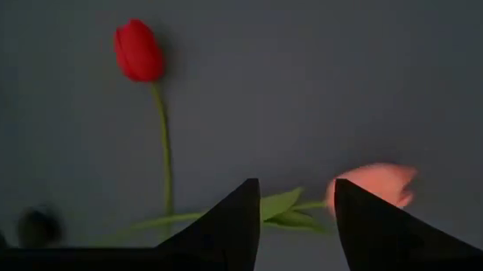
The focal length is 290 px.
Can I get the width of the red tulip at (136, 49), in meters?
My estimate is 0.033 m.

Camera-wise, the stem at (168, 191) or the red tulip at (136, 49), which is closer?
The red tulip.

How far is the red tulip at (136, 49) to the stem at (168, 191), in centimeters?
That's roughly 12.6 cm.

